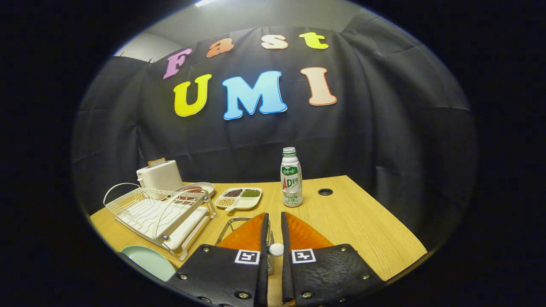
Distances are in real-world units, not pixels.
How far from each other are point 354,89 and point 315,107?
0.295m

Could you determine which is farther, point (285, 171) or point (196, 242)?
point (285, 171)

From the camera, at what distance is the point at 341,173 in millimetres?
736

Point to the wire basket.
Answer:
[233,225]

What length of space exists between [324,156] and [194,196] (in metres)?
0.641

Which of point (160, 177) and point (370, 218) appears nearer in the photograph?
point (370, 218)

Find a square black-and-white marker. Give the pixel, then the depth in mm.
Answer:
[247,257], 60 mm

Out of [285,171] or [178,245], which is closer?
[178,245]

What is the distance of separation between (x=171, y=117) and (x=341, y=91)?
107.6 centimetres

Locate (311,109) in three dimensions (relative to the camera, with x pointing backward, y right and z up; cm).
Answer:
(-68.1, 18.3, 30.2)

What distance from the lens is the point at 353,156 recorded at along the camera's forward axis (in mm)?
713

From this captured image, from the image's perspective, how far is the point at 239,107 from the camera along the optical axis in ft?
2.271

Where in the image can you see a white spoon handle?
[276, 248]

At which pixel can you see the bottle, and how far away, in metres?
(291,176), 0.381 metres

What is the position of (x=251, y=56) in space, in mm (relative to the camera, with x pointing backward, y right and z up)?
(-624, -159, 735)

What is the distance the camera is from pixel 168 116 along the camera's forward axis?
2.250ft

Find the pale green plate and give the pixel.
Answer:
[149, 261]

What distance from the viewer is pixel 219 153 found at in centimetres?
73.6

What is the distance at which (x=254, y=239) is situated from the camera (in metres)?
0.087

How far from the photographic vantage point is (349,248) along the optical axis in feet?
0.199

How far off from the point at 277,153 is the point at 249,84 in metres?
0.477

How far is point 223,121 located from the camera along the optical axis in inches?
27.73

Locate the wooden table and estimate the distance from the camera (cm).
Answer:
(354,221), 27.5 cm
